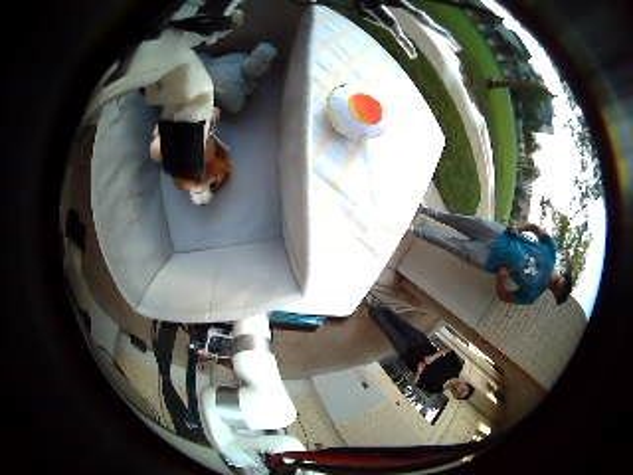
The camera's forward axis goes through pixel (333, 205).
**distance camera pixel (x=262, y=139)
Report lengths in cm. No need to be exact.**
roughly 21 cm

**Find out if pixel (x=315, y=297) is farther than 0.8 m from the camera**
no

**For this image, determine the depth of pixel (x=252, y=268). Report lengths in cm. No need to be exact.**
roughly 18 cm

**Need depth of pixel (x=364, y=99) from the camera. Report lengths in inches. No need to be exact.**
roughly 8 in

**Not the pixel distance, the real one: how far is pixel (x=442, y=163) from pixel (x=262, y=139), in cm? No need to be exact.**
roughly 206 cm

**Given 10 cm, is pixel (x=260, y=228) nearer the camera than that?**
no

